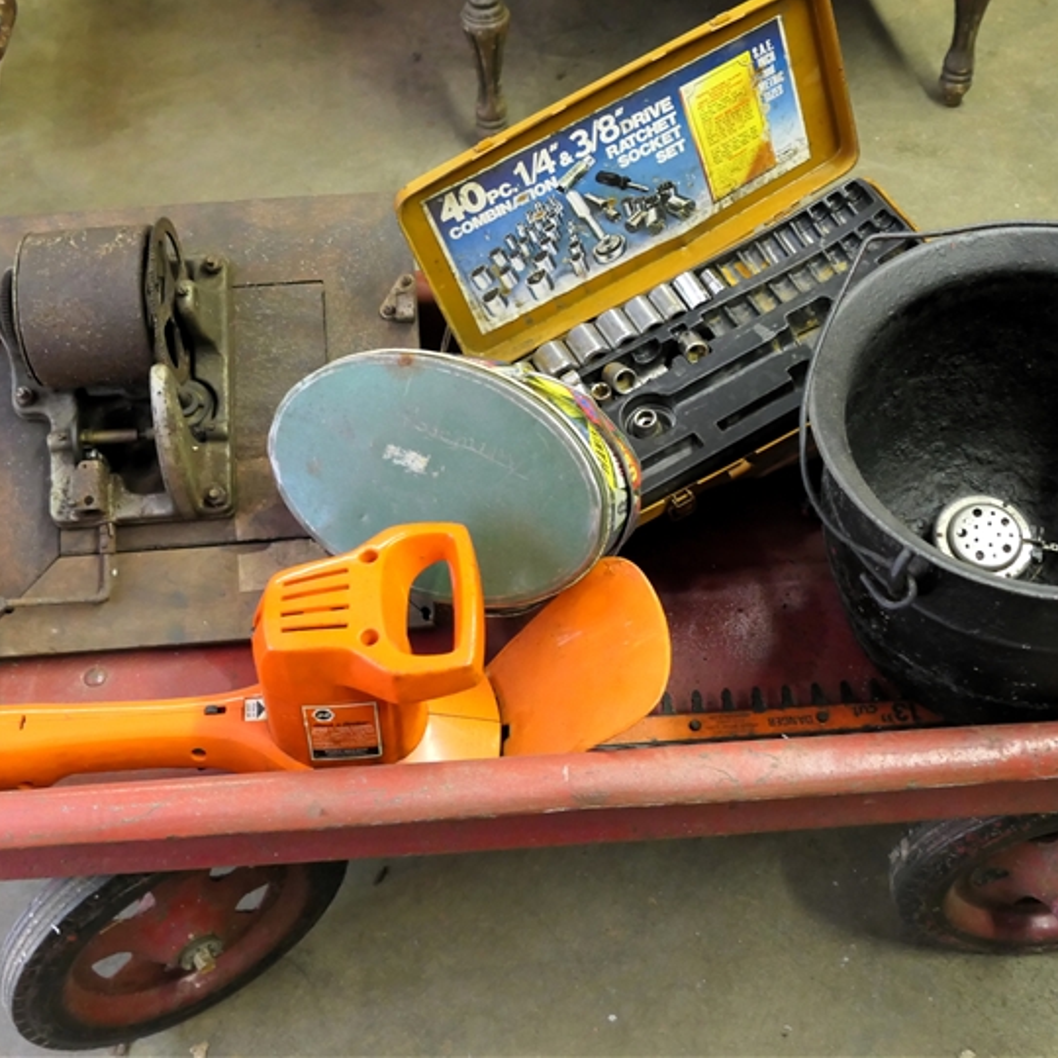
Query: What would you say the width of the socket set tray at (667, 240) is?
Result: Roughly 1.1 ft.
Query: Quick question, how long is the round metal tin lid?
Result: It comes to about 0.8 ft.
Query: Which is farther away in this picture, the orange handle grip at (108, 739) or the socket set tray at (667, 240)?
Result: I'd go with the socket set tray.
